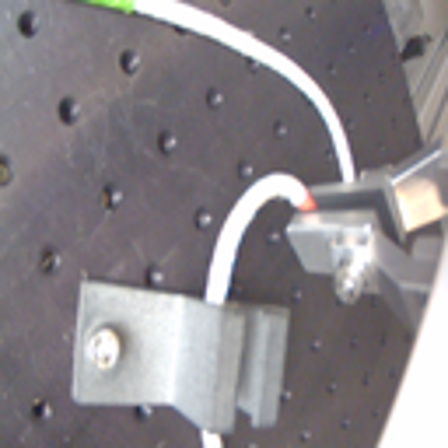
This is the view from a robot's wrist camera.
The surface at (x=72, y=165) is 0.0 cm above the tabletop.
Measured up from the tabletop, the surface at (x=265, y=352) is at 2.6 cm.
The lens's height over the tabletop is 10.9 cm.
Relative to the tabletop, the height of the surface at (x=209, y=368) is 2.3 cm.
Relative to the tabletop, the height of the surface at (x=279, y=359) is 2.7 cm.
